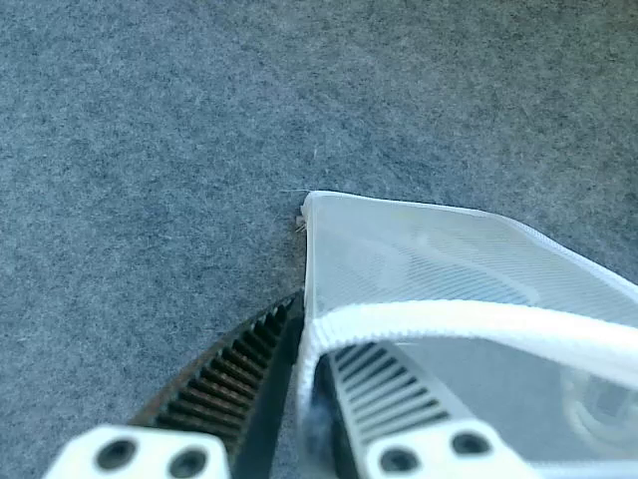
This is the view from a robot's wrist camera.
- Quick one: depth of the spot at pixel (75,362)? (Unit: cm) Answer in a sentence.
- The z-distance from the camera to the spot at pixel (75,362) is 25.9 centimetres.
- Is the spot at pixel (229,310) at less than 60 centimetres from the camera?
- Yes.
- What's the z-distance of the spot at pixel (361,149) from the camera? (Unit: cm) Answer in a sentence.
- The range from the camera to the spot at pixel (361,149) is 30.0 centimetres.
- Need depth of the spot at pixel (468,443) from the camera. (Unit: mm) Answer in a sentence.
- From the viewpoint of this photo, the spot at pixel (468,443) is 77 millimetres away.
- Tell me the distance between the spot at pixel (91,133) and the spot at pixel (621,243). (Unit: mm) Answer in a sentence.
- Taking depth into account, the spot at pixel (91,133) and the spot at pixel (621,243) are 351 millimetres apart.
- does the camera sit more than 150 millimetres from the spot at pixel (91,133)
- Yes.
